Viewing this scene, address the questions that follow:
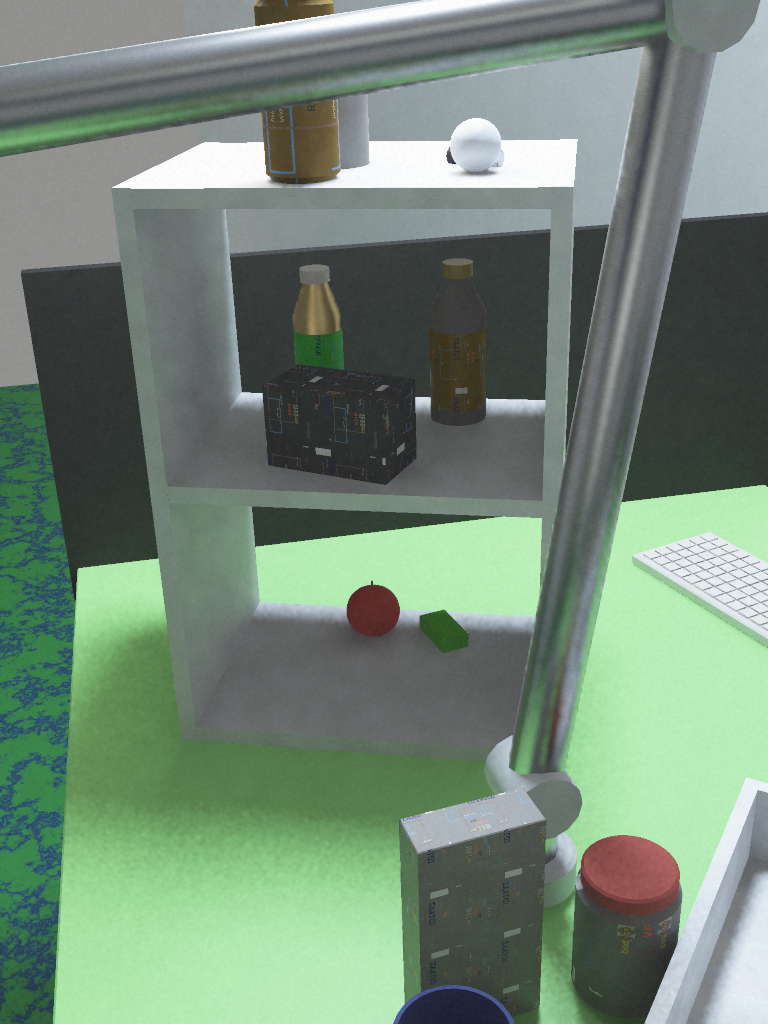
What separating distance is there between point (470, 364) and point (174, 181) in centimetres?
34.4

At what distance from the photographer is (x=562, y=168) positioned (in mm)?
979

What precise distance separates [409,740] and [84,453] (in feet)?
1.971

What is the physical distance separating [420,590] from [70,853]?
0.568 meters

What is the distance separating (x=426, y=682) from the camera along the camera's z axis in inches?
49.08

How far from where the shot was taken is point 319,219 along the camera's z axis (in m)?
4.773

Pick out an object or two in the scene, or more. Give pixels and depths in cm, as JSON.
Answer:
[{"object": "box", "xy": [340, 423], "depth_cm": 105.3}, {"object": "ball", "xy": [475, 145], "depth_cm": 94.9}]

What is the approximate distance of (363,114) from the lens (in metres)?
1.008

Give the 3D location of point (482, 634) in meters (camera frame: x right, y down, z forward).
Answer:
(0.112, 0.140, 1.331)

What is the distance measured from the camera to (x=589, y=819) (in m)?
1.067

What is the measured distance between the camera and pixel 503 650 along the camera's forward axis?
129.9 cm

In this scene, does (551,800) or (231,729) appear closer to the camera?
(551,800)

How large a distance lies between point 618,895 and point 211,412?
0.628 metres

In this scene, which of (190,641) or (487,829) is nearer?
(487,829)

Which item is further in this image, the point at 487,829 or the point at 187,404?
the point at 187,404

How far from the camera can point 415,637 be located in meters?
1.330

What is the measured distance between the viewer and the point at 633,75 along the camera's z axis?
134.22 inches

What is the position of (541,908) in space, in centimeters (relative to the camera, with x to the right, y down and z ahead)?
(11.2, 28.3, 83.3)
